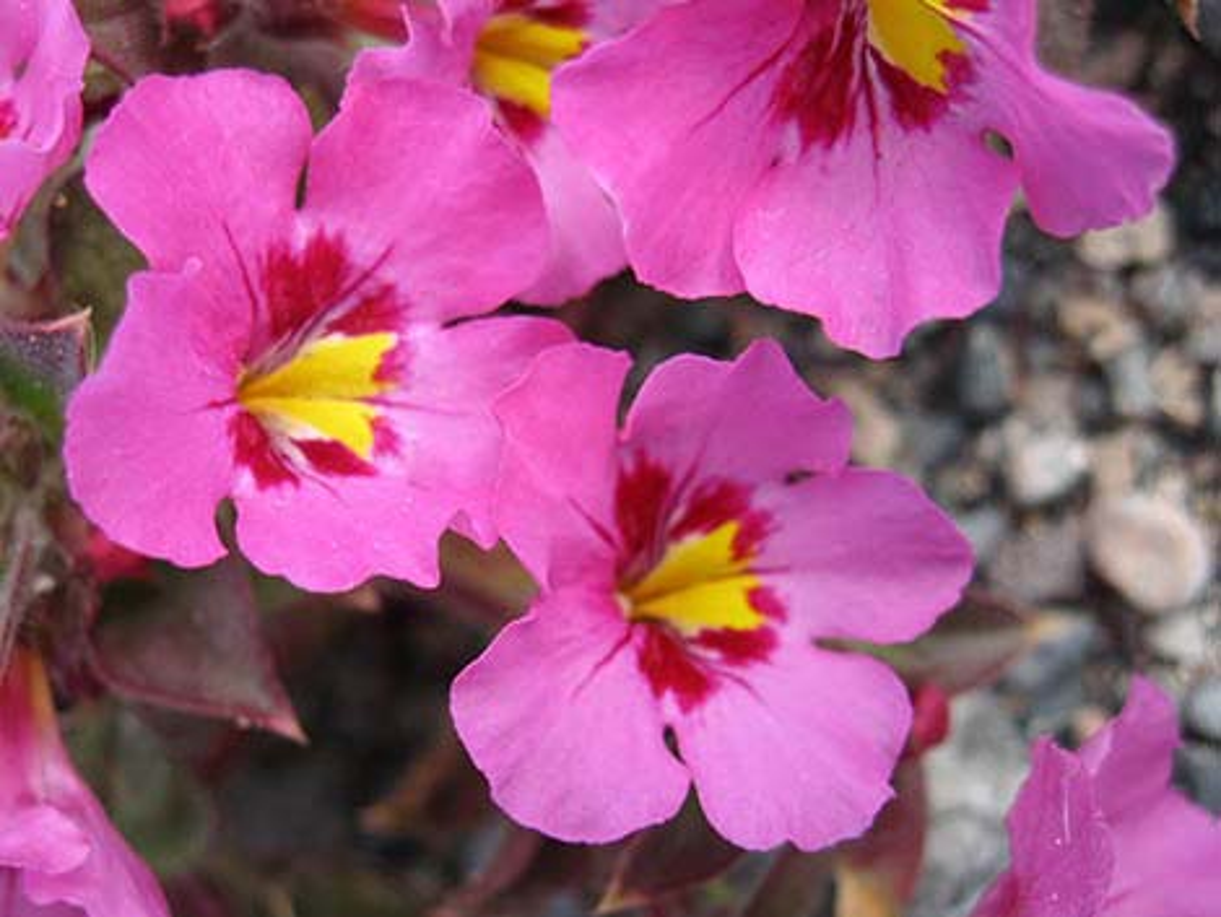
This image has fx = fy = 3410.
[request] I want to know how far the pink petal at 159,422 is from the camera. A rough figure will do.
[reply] About 11 cm
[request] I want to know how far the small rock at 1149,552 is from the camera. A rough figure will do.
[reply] About 16 cm
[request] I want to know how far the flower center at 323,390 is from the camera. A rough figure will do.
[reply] About 13 cm
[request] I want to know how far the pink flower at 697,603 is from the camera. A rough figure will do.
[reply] About 13 cm
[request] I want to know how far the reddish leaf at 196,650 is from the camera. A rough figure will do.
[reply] About 13 cm
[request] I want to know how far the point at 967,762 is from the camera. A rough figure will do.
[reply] About 16 cm
